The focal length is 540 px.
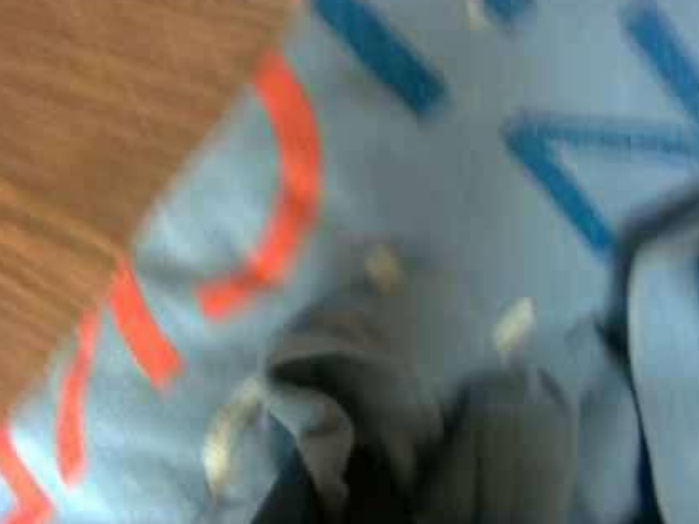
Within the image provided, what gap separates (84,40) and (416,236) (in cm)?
9.5

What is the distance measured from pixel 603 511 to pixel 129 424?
3.81 inches

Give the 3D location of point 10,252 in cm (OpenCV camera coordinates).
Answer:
(-9.3, -0.3, 14.5)

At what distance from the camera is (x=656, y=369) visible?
104 mm

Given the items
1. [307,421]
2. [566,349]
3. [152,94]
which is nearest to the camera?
[307,421]

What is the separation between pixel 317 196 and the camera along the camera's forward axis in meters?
0.097

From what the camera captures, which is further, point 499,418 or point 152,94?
point 152,94

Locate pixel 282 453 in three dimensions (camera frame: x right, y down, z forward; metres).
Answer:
(-0.012, 0.033, 0.093)

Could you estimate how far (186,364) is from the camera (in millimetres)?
100

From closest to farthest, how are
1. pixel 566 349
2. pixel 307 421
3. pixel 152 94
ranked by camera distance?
pixel 307 421, pixel 566 349, pixel 152 94

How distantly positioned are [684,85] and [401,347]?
66mm

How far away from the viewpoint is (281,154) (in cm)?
9.8

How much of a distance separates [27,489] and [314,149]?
0.093m

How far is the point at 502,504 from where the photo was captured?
9.8cm

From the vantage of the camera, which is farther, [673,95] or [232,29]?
[232,29]

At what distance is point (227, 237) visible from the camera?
100 millimetres

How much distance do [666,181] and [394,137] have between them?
0.162ft

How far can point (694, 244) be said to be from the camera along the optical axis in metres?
0.091

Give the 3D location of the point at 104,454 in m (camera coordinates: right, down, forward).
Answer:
(-0.048, 0.038, 0.103)

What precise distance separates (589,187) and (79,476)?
0.113 m

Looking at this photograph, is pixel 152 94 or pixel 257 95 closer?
pixel 257 95

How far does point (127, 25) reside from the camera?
127 mm

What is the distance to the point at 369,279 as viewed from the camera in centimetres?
10.0
